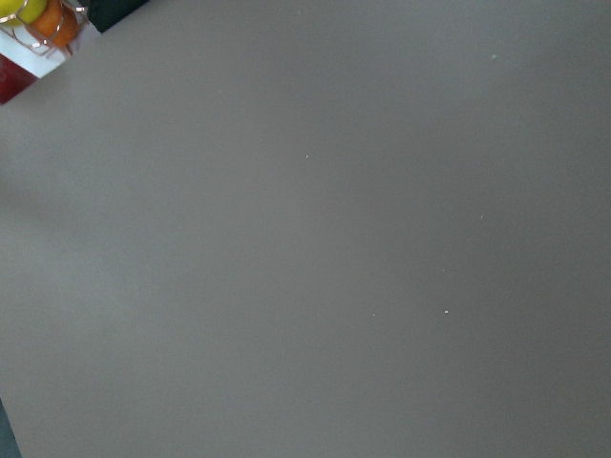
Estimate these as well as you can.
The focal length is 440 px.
Of the spot at pixel column 442, row 266 and the spot at pixel column 36, row 98, which is a longer way from the camera? The spot at pixel column 36, row 98
How far from the camera would you say the spot at pixel column 385, row 199 is? Give it in millimetres. Around 451 millimeters
How far are the spot at pixel column 385, row 199 and the spot at pixel column 406, row 254 from each other? Give it in millimetres. Around 59 millimeters
Find the distance between the spot at pixel column 189, row 444 and the camera. Give it in millimetres. Around 448 millimeters
Distance of the spot at pixel column 406, row 254 from the lens? Give it in millimetres. Around 438 millimeters
Checking: how far is the spot at pixel column 495, row 404 from my camera right now? Give it in millimetres. Around 399 millimeters
what depth is the spot at pixel column 533, row 380 at
Give it in millimetres. Around 396 millimeters
